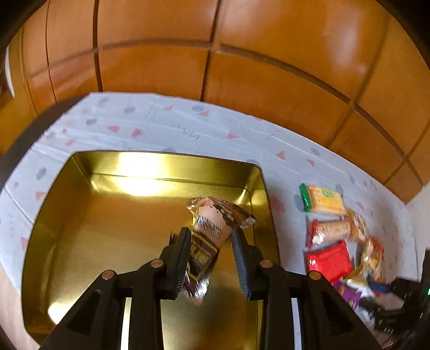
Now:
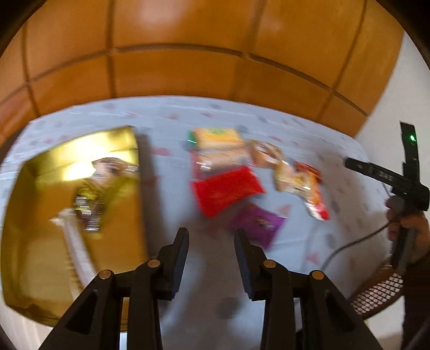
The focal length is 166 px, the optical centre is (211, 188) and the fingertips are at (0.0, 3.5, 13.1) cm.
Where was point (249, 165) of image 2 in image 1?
[346, 239]
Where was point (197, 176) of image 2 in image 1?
[310, 247]
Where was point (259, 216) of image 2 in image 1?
[351, 298]
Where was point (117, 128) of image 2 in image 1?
[241, 162]
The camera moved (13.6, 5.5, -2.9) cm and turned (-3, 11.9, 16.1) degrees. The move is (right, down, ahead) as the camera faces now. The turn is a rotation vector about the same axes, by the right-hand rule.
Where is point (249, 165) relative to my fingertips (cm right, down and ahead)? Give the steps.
Match in image 1: (346, 239)
Lens distortion: too large to triangulate
Depth by eye ≈ 28.8 cm
Right of the camera ≈ 6.8 cm
Down from the camera ≈ -4.0 cm
From the fingertips = (right, down, depth) − fingertips = (6.8, -4.0, 28.8) − (0.0, 3.5, 13.1) = (6.8, -7.5, 15.7) cm
Between the fingers? no
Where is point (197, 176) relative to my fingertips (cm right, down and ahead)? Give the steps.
Match in image 1: (310, 247)
Lens distortion: too large to triangulate
Depth by eye ≈ 24.8 cm
Right of the camera = (x − centre x) × depth ÷ focal length = (197 − 211) × 24.8 ÷ 166 = -2.1 cm
Down from the camera = (y − centre y) × depth ÷ focal length = (176 − 188) × 24.8 ÷ 166 = -1.8 cm
From the fingertips = (right, down, depth) − fingertips = (-2.1, -1.8, 24.8) − (0.0, 3.5, 13.1) = (-2.1, -5.3, 11.7) cm
Between the fingers? no
